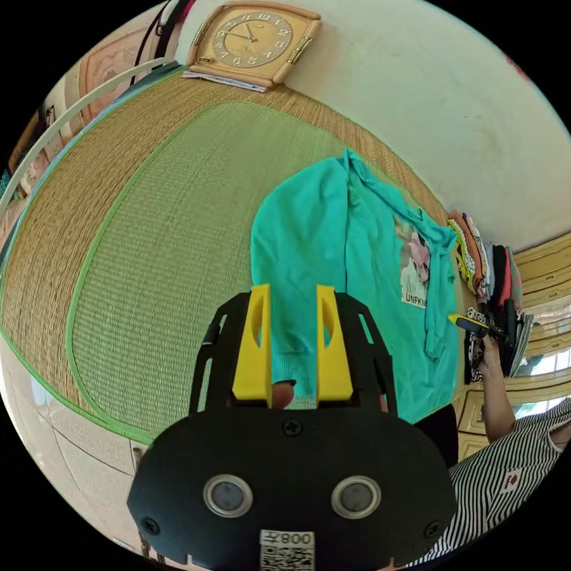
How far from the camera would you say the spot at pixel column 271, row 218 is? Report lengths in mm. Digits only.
272
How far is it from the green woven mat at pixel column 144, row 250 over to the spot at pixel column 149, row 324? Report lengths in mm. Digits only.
101
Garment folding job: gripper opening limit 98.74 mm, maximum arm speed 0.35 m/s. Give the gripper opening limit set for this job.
The gripper opening limit is 98.74 mm.
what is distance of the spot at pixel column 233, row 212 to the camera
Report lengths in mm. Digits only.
264
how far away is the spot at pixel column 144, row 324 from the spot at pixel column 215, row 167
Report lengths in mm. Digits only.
278
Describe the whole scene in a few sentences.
A black gripper with yellow fingers is held over a teal long-sleeved top spread on a woven mat. A wooden-framed clock rests against a pale wall, and a pile of clothes sits to the right. A person in a striped shirt is partly visible at the right edge, with a hand near another black and yellow tool.
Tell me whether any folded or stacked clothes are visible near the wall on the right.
Yes, there are some.
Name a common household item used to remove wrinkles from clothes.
An iron is commonly used to remove wrinkles from clothes.
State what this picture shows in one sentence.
A fisheye view shows a black and yellow gripper above a teal garment on a woven mat, with a clock and a pile of clothes nearby.
